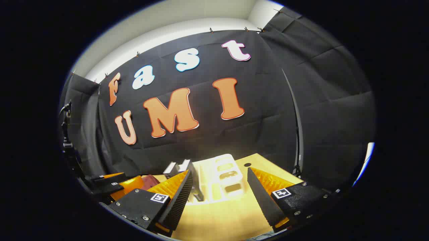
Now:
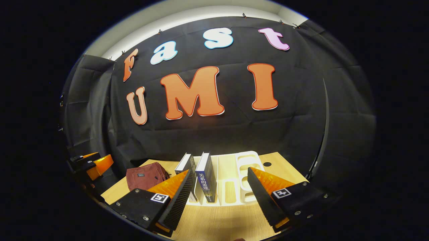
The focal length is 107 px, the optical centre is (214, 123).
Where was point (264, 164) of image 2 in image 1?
[244, 164]
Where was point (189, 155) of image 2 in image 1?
[175, 163]
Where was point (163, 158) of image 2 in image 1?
[155, 172]
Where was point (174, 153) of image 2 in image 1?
[164, 166]
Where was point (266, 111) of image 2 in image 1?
[235, 119]
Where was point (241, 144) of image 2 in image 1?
[220, 150]
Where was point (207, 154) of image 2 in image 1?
[188, 161]
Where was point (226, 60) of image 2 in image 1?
[195, 80]
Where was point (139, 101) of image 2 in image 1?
[127, 124]
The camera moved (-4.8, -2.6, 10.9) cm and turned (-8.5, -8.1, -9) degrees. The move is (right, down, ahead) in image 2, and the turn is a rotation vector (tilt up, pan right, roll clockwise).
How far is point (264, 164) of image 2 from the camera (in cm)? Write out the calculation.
Same point in image 1: (244, 164)
Lens distortion: too large to triangulate
Depth ≈ 57.2 cm
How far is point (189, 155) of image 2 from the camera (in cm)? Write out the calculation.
Same point in image 1: (175, 163)
Lens distortion: too large to triangulate
Depth ≈ 41.1 cm
